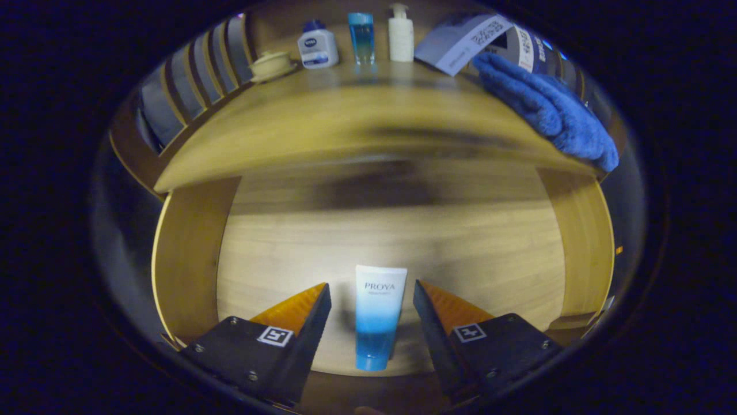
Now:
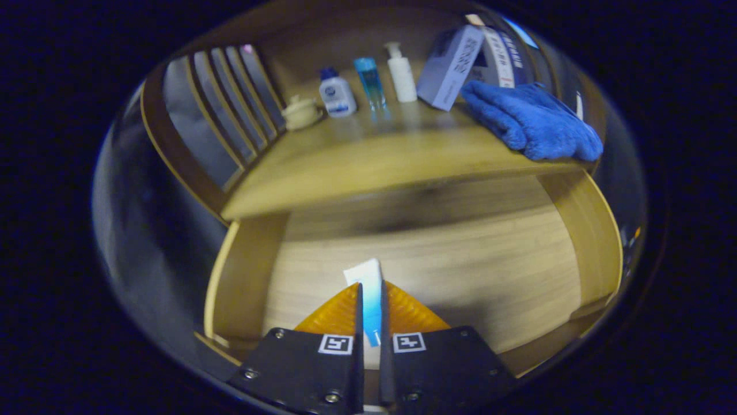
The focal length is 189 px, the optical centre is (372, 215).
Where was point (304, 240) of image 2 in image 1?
[255, 214]
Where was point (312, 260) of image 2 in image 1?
[263, 240]
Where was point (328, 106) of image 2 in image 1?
[304, 57]
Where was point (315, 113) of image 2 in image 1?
[287, 65]
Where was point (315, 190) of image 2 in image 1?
[260, 152]
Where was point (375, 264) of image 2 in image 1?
[342, 250]
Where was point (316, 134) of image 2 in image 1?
[283, 86]
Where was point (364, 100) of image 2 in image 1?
[349, 54]
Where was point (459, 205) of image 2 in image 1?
[448, 183]
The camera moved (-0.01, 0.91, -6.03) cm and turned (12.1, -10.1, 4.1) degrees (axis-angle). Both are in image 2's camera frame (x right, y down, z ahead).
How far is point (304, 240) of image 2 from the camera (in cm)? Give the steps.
Match in image 1: (255, 214)
Lens distortion: too large to triangulate
Depth by eye ~ 29.1 cm
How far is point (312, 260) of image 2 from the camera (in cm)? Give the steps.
Match in image 1: (263, 240)
Lens distortion: too large to triangulate
Depth by eye ~ 26.5 cm
